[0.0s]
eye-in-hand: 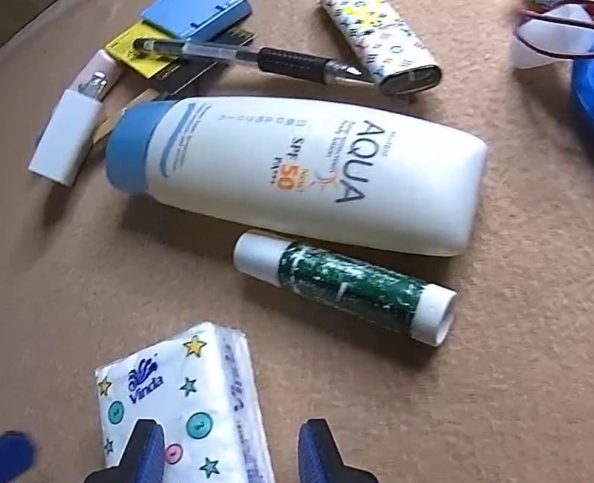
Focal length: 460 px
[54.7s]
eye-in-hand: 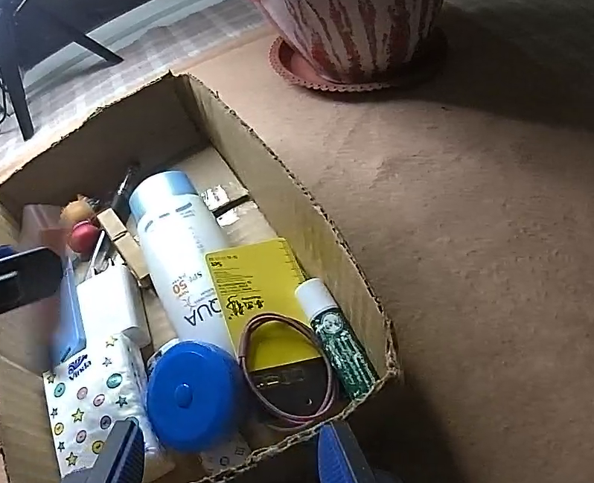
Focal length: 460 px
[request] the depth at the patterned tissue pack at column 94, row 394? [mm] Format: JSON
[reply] {"estimate_mm": 193}
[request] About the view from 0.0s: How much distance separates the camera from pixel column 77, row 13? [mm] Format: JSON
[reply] {"estimate_mm": 325}
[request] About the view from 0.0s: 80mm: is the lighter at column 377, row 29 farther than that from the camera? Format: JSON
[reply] {"estimate": true}
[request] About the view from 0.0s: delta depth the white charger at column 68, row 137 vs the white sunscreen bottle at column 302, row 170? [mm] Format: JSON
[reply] {"estimate_mm": 74}
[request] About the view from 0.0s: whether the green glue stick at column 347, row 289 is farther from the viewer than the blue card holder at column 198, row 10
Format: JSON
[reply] {"estimate": false}
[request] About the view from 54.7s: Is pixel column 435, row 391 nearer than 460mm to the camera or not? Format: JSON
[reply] {"estimate": true}
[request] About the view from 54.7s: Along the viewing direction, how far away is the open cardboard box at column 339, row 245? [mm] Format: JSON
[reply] {"estimate_mm": 187}
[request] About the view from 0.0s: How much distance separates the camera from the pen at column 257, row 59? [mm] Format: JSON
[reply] {"estimate_mm": 177}
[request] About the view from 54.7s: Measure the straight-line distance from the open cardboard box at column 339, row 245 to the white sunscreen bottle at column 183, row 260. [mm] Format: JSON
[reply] {"estimate_mm": 90}
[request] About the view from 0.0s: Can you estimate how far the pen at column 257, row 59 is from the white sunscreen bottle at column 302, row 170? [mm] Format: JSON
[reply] {"estimate_mm": 72}
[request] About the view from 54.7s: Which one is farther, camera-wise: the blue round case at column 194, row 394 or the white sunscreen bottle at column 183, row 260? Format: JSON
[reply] {"estimate": "white sunscreen bottle"}
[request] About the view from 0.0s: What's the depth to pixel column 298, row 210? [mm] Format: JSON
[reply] {"estimate_mm": 134}
